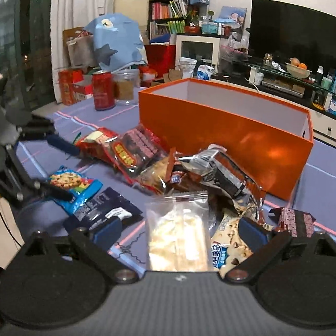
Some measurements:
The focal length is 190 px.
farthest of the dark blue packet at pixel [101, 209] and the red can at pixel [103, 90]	the red can
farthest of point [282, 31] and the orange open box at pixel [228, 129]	point [282, 31]
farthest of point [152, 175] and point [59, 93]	point [59, 93]
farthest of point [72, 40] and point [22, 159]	point [72, 40]
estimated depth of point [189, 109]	273 millimetres
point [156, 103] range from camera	305 millimetres
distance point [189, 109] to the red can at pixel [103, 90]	342 millimetres
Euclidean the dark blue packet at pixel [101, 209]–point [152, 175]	83 millimetres
